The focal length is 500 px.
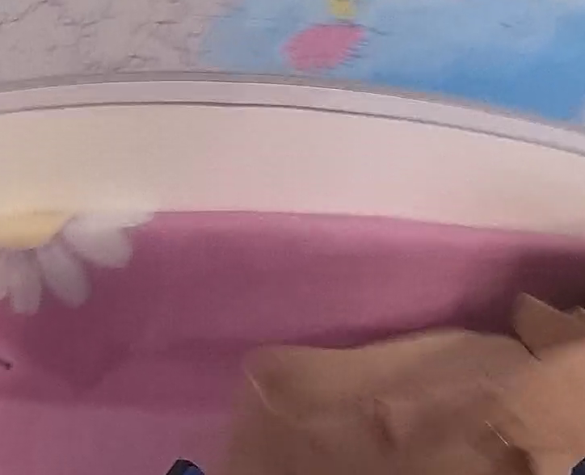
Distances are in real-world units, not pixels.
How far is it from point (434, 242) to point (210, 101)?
166 millimetres

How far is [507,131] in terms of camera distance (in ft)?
0.913

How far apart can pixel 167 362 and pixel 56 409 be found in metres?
0.094

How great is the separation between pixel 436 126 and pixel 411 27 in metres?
0.064

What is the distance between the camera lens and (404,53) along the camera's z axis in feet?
0.822

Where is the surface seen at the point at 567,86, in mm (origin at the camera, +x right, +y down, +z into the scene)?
(158, -98, 257)

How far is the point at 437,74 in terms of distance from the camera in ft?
0.845

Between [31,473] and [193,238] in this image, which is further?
[193,238]

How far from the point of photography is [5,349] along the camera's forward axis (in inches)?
12.90

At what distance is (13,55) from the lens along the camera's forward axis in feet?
0.773

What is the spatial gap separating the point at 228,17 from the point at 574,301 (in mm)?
317

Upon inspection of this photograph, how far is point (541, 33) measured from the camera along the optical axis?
238 millimetres

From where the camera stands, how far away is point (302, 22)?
0.240 m

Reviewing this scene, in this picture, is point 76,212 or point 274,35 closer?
point 274,35

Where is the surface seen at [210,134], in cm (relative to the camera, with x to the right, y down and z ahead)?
(-4.8, -5.9, 27.8)

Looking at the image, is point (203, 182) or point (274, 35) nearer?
point (274, 35)

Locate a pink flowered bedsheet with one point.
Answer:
(65,390)

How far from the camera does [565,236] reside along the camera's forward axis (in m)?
0.327
